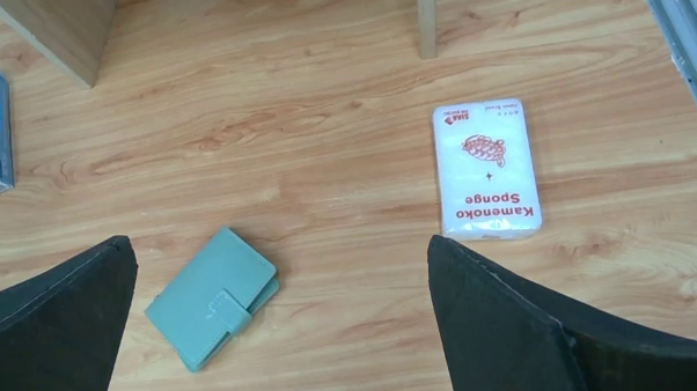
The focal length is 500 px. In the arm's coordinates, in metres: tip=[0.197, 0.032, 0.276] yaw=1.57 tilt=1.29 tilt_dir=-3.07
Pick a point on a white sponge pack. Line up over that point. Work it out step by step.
White sponge pack: pixel (486, 169)
Where the gripper would land: (372, 342)
Error right in the image ~ 0.102 m
Error up in the image ~ 0.123 m
Image right, in the arm's axes = (cos(yaw), sin(yaw)) = (cos(1.57), sin(1.57)) = (0.001, 1.000)
Image up, in the arm's axes = (-sin(yaw), cos(yaw)) = (-1.000, 0.001)
Move = error right * image right + error up * image up = 0.102 * (0.001, 1.000) + 0.123 * (-1.000, 0.001) = (-0.123, 0.102) m
Goal = tip + move = (0.197, 0.032) + (-0.123, 0.102) = (0.074, 0.134) m
Distance to move = sqrt((-0.123)**2 + 0.102**2) = 0.160 m
Lined up before the move (within 0.02 m)? 0.160 >= 0.02, so no
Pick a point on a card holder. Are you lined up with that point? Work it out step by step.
Card holder: pixel (212, 297)
Where the gripper would land: (372, 342)
Error right in the image ~ -0.127 m
Error up in the image ~ 0.039 m
Image right, in the arm's axes = (cos(yaw), sin(yaw)) = (cos(1.57), sin(1.57)) = (0.001, 1.000)
Image up, in the arm's axes = (-sin(yaw), cos(yaw)) = (-1.000, 0.001)
Move = error right * image right + error up * image up = -0.127 * (0.001, 1.000) + 0.039 * (-1.000, 0.001) = (-0.039, -0.127) m
Goal = tip + move = (0.197, 0.032) + (-0.039, -0.127) = (0.158, -0.095) m
Distance to move = sqrt((-0.039)**2 + (-0.127)**2) = 0.133 m
Lined up (within 0.02 m)? 0.133 >= 0.02, so no
